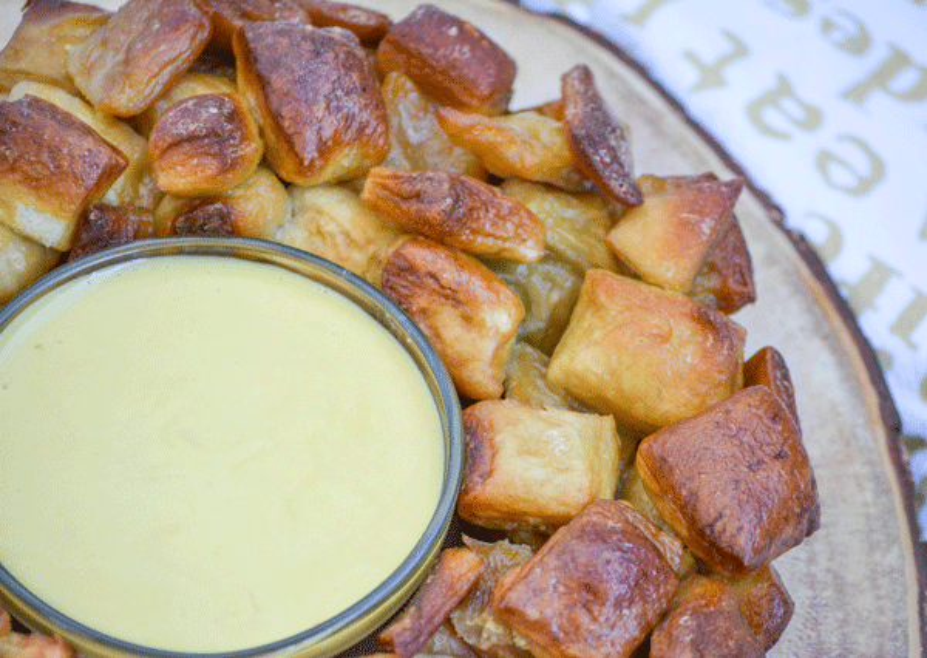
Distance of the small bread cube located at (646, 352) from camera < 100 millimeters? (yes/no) no
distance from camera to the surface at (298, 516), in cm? 26.0 centimeters
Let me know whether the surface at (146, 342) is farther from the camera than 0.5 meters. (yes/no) no
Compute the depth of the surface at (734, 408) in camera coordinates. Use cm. 27.2 centimeters
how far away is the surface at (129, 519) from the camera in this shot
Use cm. 25.4 centimeters
